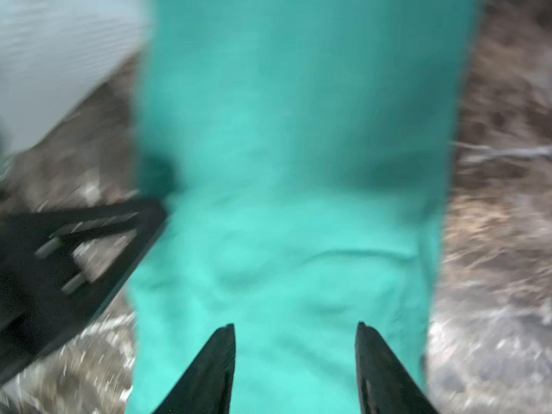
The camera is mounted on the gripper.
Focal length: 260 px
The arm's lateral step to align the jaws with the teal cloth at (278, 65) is 0.9cm to the left.
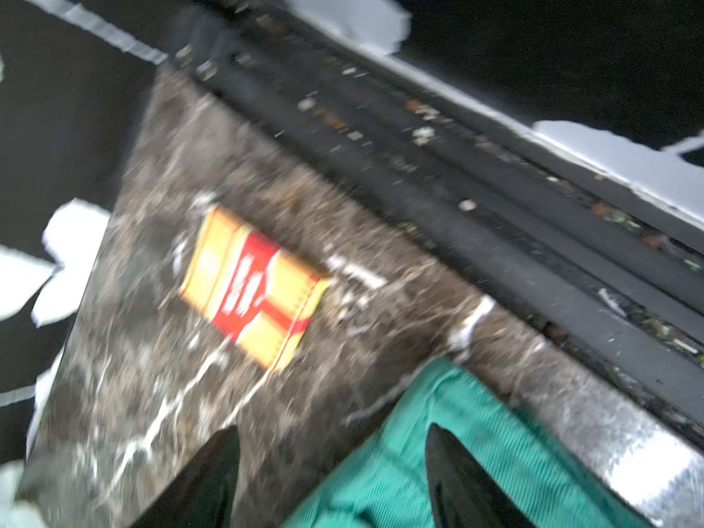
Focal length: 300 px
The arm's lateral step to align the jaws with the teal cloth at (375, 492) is 2.4cm to the right.
